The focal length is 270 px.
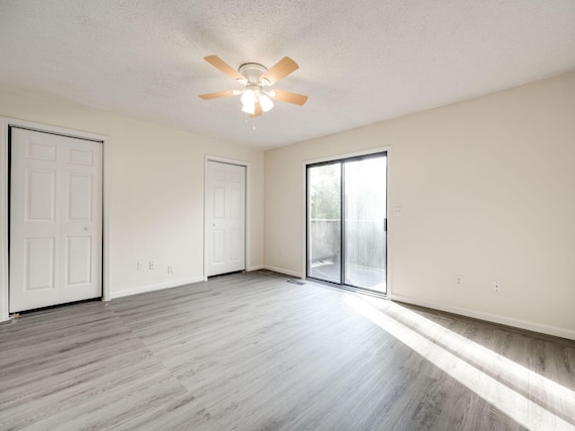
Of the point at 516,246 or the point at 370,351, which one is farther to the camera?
the point at 516,246

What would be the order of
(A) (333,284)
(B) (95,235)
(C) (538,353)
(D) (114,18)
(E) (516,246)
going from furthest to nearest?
(A) (333,284) → (B) (95,235) → (E) (516,246) → (C) (538,353) → (D) (114,18)

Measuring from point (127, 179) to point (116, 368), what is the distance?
2.67 meters

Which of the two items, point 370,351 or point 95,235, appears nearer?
point 370,351

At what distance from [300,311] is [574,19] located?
3.45 meters

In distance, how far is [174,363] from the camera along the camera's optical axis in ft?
7.11

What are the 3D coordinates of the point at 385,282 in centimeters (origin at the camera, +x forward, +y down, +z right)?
(389, 98, 144)

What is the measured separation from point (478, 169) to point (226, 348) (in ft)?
10.6

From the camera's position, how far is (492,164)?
9.44 ft

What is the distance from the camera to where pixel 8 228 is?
3101mm

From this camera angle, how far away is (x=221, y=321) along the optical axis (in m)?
2.98

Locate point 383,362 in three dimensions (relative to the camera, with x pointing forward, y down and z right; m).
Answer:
(2.14, 1.19, 0.77)

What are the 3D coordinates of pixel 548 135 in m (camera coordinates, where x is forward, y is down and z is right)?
(2.56, -0.78, 2.55)

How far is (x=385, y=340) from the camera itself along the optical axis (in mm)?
2512

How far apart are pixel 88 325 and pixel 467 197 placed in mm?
4428

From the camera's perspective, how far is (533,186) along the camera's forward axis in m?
2.64

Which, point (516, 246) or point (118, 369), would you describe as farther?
point (516, 246)

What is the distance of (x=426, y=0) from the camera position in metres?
1.67

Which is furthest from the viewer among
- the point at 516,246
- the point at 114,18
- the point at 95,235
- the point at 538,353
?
the point at 95,235

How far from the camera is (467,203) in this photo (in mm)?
3062

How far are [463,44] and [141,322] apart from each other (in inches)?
158

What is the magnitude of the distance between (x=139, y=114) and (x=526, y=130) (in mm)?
4604

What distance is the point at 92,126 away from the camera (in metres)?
3.60
